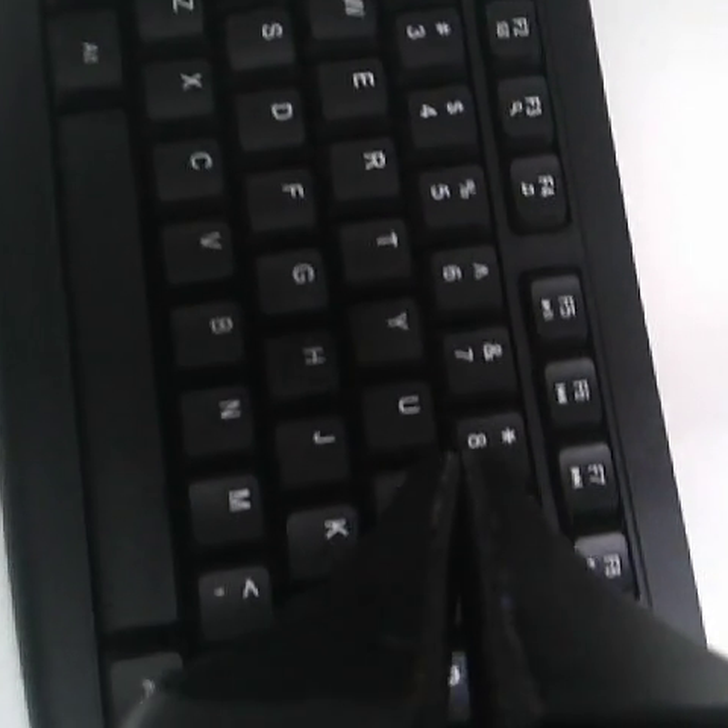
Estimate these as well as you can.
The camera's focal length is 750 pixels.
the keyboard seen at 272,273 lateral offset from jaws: 3.9 cm left
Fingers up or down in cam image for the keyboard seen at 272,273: Up
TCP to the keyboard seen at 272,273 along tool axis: 5.5 cm
